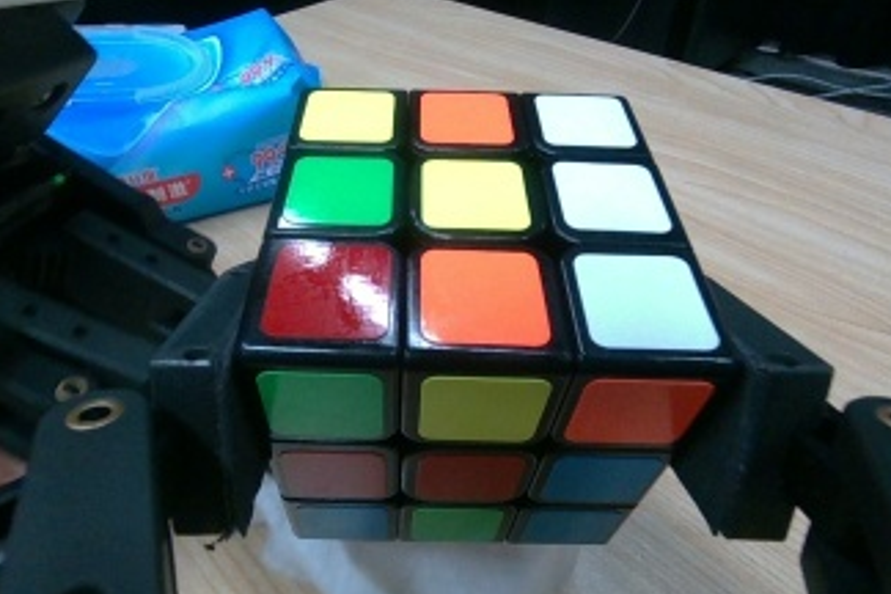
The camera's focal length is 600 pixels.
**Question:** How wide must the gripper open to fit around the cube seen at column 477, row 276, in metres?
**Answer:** around 0.058 metres

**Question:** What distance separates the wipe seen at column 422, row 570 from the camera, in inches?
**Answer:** around 5.4 inches

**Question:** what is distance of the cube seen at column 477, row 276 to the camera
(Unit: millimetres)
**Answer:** around 77 millimetres

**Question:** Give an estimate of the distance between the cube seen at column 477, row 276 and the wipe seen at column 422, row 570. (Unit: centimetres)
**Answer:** around 9.2 centimetres

